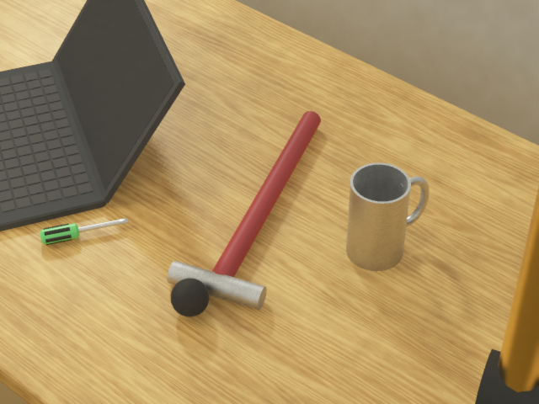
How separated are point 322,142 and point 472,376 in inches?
16.10

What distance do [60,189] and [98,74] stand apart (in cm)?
16.9

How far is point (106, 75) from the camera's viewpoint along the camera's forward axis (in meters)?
1.467

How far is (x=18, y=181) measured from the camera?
142.5cm

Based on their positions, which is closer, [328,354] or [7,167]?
[328,354]

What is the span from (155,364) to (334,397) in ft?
0.637

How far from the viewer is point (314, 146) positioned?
149.1cm

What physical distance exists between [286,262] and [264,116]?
269mm

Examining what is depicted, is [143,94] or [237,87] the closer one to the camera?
[143,94]

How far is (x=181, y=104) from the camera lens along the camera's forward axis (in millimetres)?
1555

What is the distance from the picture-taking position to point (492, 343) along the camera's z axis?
1251 mm

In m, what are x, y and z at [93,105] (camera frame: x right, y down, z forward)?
(-0.224, -0.123, 1.476)

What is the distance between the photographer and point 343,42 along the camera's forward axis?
198.8cm

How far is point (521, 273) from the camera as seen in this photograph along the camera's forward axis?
0.885 metres

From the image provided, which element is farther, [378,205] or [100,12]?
[100,12]

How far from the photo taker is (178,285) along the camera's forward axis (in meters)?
1.261

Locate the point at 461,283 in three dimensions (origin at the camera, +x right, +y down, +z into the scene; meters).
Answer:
(0.218, 0.093, 1.316)
